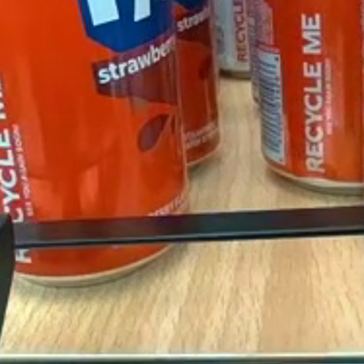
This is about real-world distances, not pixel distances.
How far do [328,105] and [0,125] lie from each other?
0.358ft

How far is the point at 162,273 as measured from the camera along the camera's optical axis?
0.177 m

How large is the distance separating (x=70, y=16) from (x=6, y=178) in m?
0.046

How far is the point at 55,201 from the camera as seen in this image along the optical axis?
0.164 meters

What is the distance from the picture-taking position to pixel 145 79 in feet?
0.543

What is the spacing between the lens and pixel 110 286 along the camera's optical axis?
172 millimetres

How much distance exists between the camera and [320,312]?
156mm

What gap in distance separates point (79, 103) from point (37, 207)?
0.030 meters

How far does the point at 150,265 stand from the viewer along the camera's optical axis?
181 mm

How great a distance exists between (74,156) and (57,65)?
0.95 inches

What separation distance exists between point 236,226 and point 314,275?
0.039 m

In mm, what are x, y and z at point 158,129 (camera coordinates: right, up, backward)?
(-7, 15, -175)

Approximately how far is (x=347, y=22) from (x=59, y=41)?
3.75 inches

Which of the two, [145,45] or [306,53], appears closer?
[145,45]

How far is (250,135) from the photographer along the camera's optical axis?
11.49 inches

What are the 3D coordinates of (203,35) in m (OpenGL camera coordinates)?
(0.008, 0.057, -0.243)

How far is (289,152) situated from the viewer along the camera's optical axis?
23.0 centimetres

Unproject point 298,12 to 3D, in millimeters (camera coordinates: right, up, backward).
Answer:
(37, 55, -202)

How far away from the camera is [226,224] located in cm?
14.5
